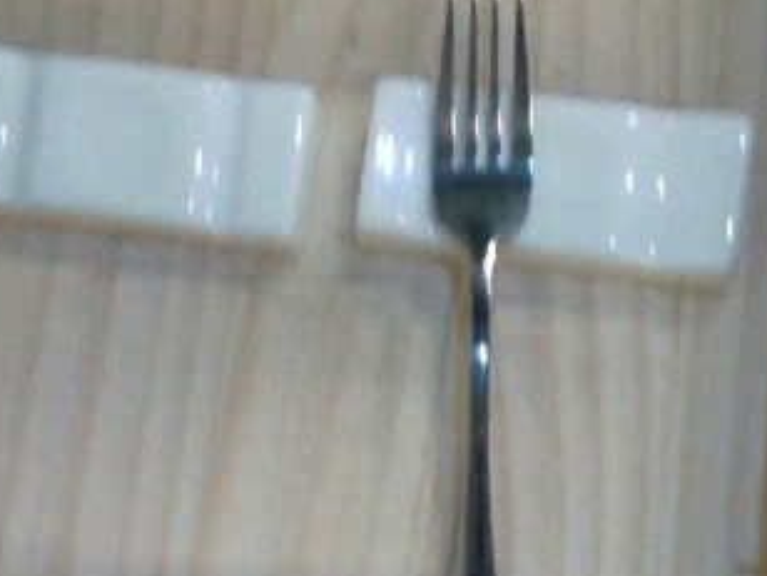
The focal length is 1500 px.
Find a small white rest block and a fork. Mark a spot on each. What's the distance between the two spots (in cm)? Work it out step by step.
Small white rest block: at (105, 143), depth ≈ 41.4 cm
Fork: at (481, 188), depth ≈ 39.8 cm
Gap in the image plane ≈ 10.4 cm
Depth gap = 41.4 - 39.8 = 1.6 cm
Straight-line distance = sqrt(gap in the image plane^2 + depth gap^2) = sqrt(10.4^2 + 1.6^2) = 10.5 cm
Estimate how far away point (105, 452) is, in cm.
41.4
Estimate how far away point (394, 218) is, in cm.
40.7
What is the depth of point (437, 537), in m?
0.404
